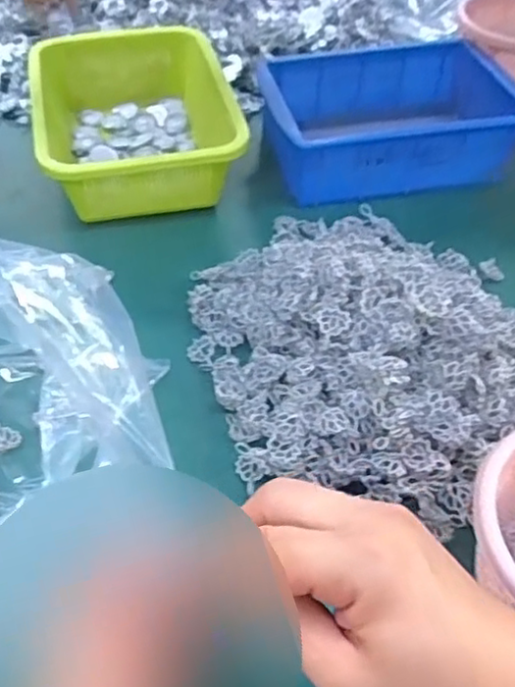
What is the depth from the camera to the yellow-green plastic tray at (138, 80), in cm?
68.8
